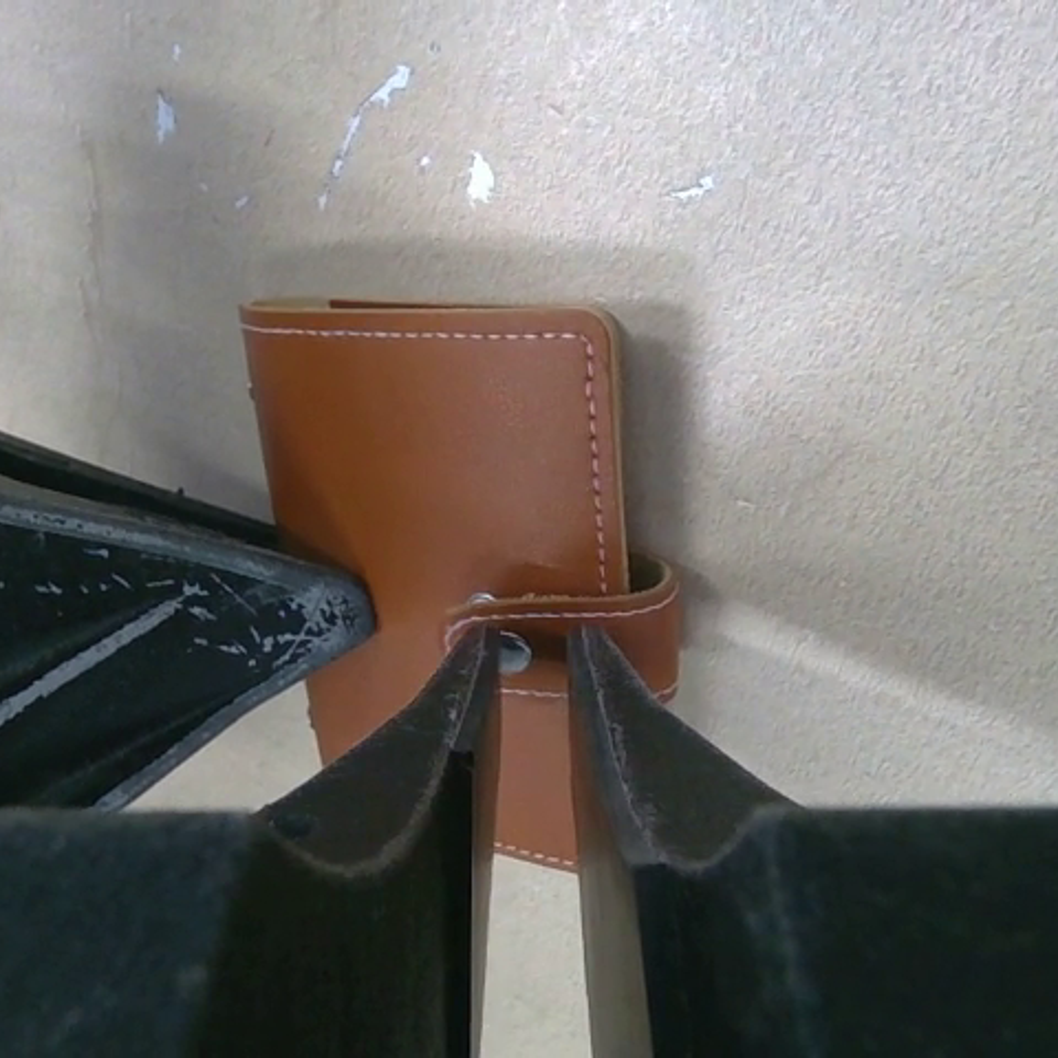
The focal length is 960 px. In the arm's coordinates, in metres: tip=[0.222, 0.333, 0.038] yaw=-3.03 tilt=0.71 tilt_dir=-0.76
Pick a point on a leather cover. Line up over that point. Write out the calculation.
Leather cover: pixel (437, 406)
Spot straight below the gripper: (558, 621)
Offset right in the image ≈ -0.021 m
Offset up in the image ≈ 0.034 m
Image right, in the arm's axes = (cos(yaw), sin(yaw)) = (cos(-3.03), sin(-3.03)) = (-0.994, -0.111)
Image up, in the arm's axes = (-sin(yaw), cos(yaw)) = (0.111, -0.994)
Move = offset right * image right + offset up * image up = -0.021 * (-0.994, -0.111) + 0.034 * (0.111, -0.994) = (0.025, -0.031) m
Target = tip + move = (0.222, 0.333) + (0.025, -0.031) = (0.247, 0.302) m
Distance to move = sqrt(0.025^2 + (-0.031)^2) = 0.040 m
Lined up before the move (within 0.02 m)? 0.040 >= 0.02, so no
